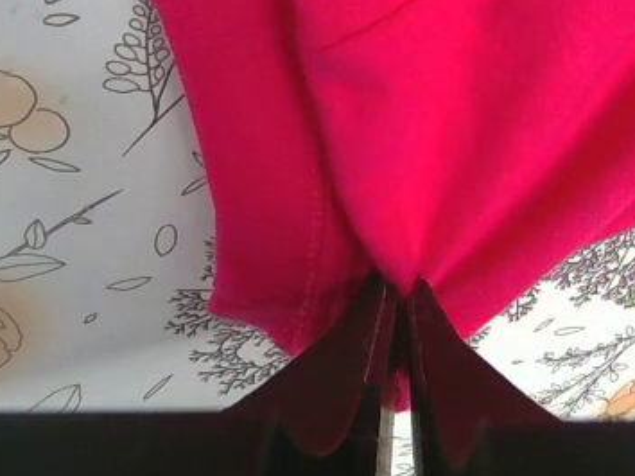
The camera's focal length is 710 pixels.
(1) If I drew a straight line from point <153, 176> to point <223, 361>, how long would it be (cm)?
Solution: Roughly 5.2 centimeters in a straight line.
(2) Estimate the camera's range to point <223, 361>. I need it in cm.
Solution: It's 15.9 centimeters away.
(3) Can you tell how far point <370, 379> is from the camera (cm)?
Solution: Close to 9.0 centimeters.
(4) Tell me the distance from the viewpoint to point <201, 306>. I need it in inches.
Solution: It's roughly 5.8 inches from the lens.
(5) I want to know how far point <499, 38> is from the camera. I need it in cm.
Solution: Roughly 11.8 centimeters.
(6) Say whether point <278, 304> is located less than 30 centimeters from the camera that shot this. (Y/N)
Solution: Y
